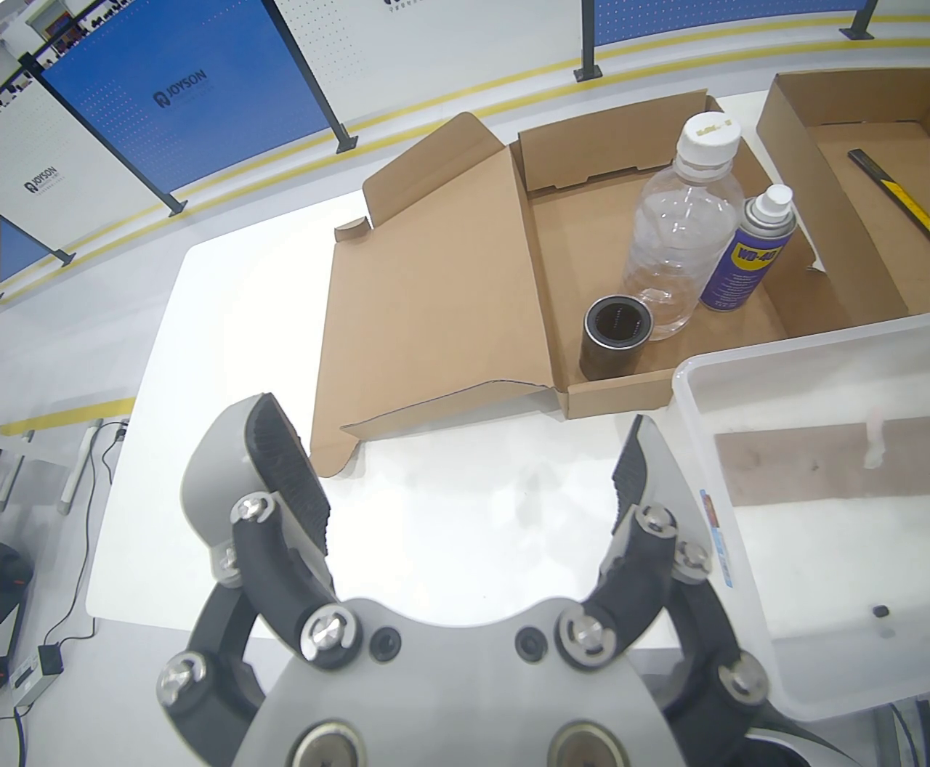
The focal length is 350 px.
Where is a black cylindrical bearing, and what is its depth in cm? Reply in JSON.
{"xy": [612, 346], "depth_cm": 25.9}
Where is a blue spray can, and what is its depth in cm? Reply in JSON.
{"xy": [747, 255], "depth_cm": 25.5}
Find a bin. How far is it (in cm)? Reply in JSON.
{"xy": [697, 378], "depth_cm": 23.0}
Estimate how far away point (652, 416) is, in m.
0.303
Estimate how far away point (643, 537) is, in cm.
7.9
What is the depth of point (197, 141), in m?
2.189
